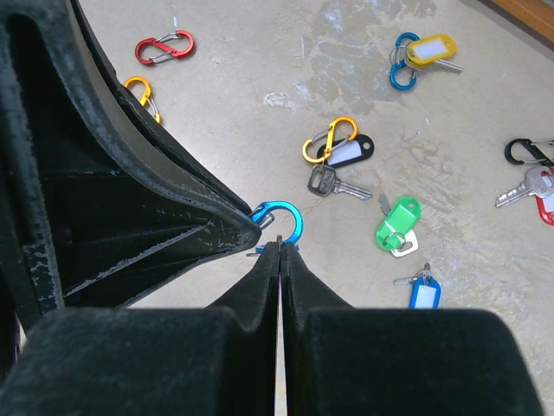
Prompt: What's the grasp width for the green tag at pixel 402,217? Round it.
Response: 2 centimeters

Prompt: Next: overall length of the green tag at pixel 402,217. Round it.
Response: 5 centimeters

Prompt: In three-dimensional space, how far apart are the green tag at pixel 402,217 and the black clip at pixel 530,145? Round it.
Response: 12 centimeters

